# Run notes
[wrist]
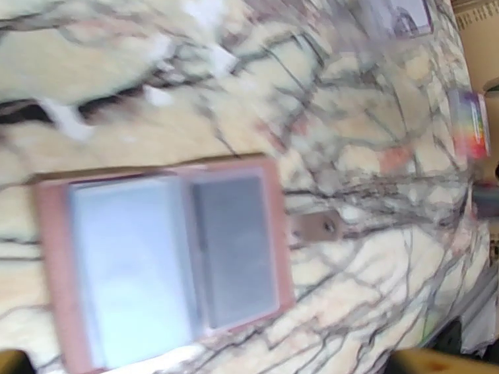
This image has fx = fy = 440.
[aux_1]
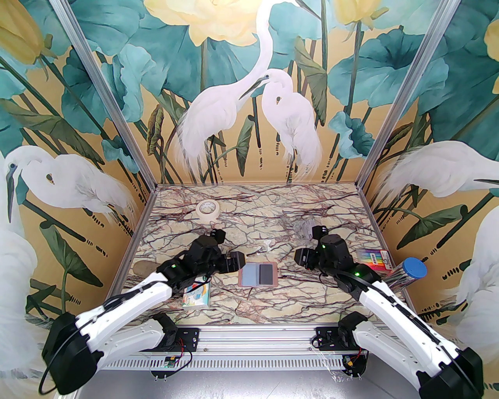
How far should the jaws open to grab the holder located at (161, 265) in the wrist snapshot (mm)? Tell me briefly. Maybe 101 mm.
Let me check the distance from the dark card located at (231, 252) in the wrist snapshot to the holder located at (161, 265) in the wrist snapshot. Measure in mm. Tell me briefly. Somewhere around 47 mm.
